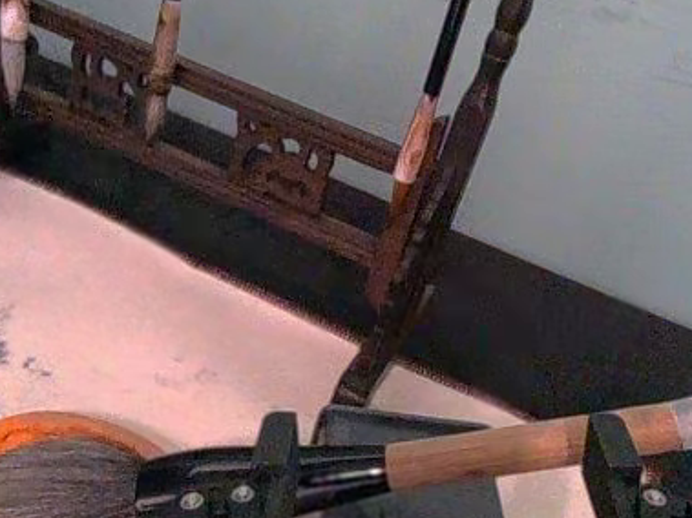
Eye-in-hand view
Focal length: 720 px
Input: How distant is pixel (170,72) from pixel (159,413)? Answer in centimeters. Answer in a sentence.
Output: Between pixel (159,413) and pixel (170,72), the distance is 14.6 cm.
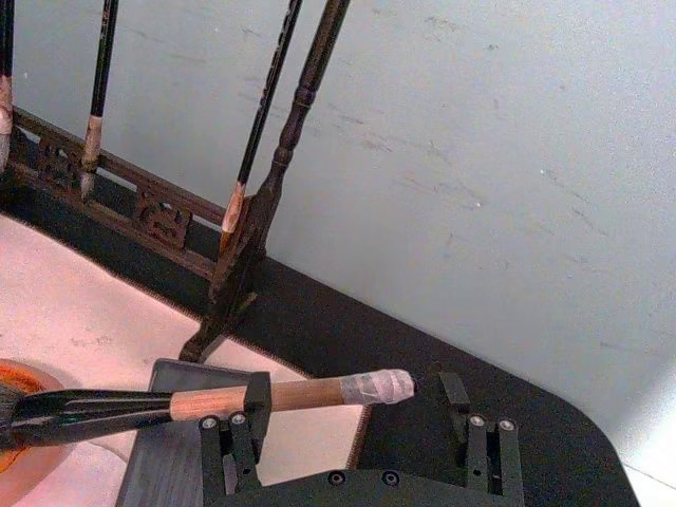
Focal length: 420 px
Input: How distant is pixel (186,139) from pixel (617,440)? Answer in centimeters. Answer in a sentence.
Output: Between pixel (617,440) and pixel (186,139), the distance is 59.2 cm.
